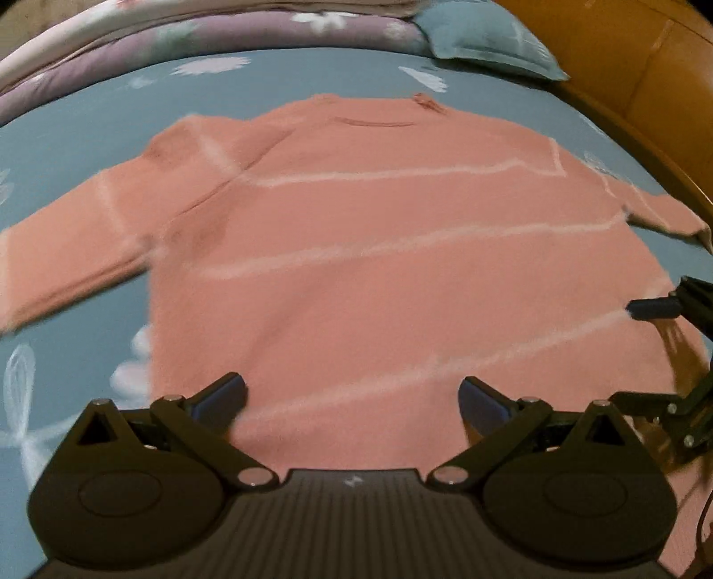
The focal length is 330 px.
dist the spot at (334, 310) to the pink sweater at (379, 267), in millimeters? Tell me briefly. distance from the spot at (334, 310) to the pink sweater at (379, 267) is roughly 40 millimeters
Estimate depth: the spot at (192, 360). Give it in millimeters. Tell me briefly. The depth of the spot at (192, 360) is 142 millimeters.
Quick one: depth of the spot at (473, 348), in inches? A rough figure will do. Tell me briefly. The distance from the camera to the spot at (473, 348) is 6 inches.
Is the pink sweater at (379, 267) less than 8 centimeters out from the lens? Nope
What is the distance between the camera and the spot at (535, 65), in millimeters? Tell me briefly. The camera is separated from the spot at (535, 65) by 614 millimeters.
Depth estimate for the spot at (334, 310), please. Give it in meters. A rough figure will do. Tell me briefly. The camera sees the spot at (334, 310) at a depth of 0.17 meters.
